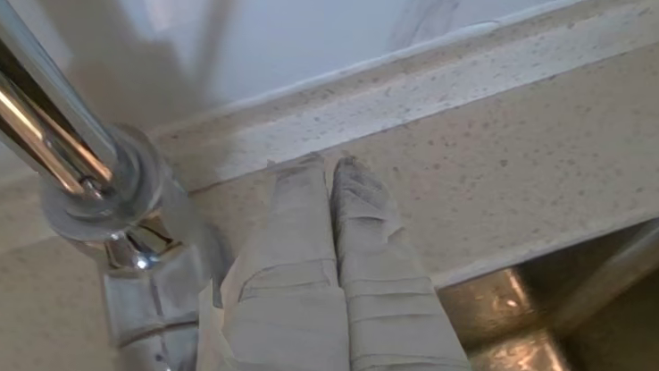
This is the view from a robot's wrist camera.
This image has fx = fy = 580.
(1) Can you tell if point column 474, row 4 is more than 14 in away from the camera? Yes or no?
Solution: no
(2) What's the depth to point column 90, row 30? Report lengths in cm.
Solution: The camera is 21.7 cm from point column 90, row 30.
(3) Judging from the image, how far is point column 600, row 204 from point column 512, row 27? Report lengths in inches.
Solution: Close to 3.9 in.
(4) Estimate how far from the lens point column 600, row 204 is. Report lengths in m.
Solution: Around 0.301 m.
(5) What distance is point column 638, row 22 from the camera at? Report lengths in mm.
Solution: 320 mm or so.
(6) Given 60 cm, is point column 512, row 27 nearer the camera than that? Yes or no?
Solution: yes
